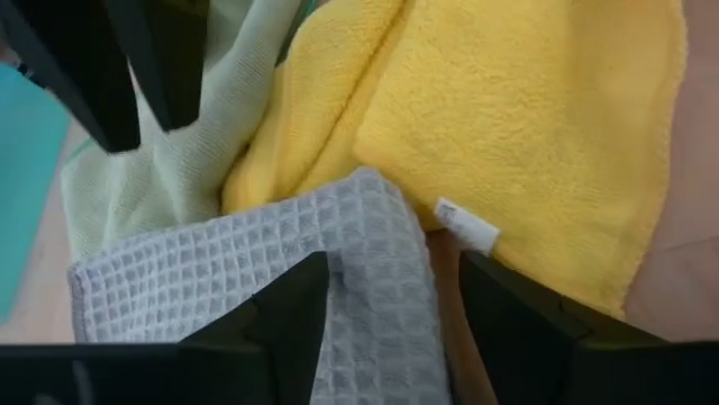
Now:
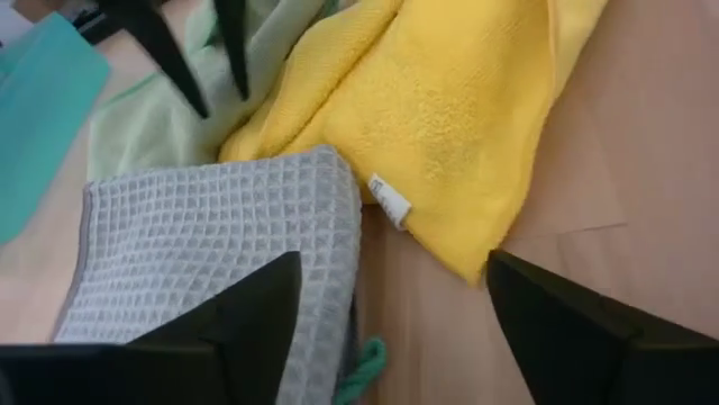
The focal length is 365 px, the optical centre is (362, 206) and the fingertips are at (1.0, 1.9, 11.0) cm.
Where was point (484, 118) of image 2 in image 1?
[564, 99]
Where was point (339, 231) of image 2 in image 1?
[406, 280]
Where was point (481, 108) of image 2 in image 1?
[557, 87]
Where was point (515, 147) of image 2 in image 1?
[624, 131]
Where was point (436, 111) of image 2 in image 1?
[506, 102]
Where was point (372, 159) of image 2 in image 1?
[433, 178]
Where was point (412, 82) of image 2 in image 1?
[466, 69]
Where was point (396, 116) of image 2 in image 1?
[453, 117]
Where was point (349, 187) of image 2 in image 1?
[406, 217]
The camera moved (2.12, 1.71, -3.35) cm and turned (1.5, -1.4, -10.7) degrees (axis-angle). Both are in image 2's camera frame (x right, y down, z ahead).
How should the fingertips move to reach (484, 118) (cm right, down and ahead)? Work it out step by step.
In image 1: (564, 99)
Lens distortion: small
Corrected for the turn = (564, 99) rotated by (-1.5, 1.4, 10.7) degrees = (590, 148)
Shift in x = 590 - 484 = 106 px
Pixels from centre = 590 - 362 = 228 px
Depth = (focal length * move right - pixels from centre * move ahead) / shift = (365 * 2.12 - 228 * (-3.35)) / 106 = (773.8 - (-763.8)) / 106 = 1537.6 / 106 = 14.5 cm
Right of the camera = (x - centre x) * depth / focal length = (484 - 362) * 14.5 / 365 = 4.8 cm
Down from the camera = (y - centre y) * depth / focal length = (118 - 206) * 14.5 / 365 = -3.5 cm
Offset = (right, down, depth) - fingertips = (4.8, -3.5, 14.5) - (1.0, 1.9, 11.0) = (3.8, -5.4, 3.5) cm
Between the fingers? no
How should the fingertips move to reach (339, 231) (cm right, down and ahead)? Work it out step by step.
In image 1: (406, 280)
Lens distortion: small
Corrected for the turn = (406, 280) rotated by (-1.5, 1.4, 10.7) degrees = (400, 298)
Shift in y = 298 - 231 = 67 px
Pixels from centre = 298 - 206 = 92 px
Depth = (focal length * move down - pixels from centre * move ahead) / shift = (365 * 1.71 - 92 * (-3.35)) / 67 = (624.15 - (-308.2)) / 67 = 932.35 / 67 = 13.9 cm
Right of the camera = (x - centre x) * depth / focal length = (339 - 362) * 13.9 / 365 = -0.9 cm
Down from the camera = (y - centre y) * depth / focal length = (231 - 206) * 13.9 / 365 = 1.0 cm
Offset = (right, down, depth) - fingertips = (-0.9, 1.0, 13.9) - (1.0, 1.9, 11.0) = (-1.9, -0.9, 2.9) cm
Between the fingers? no
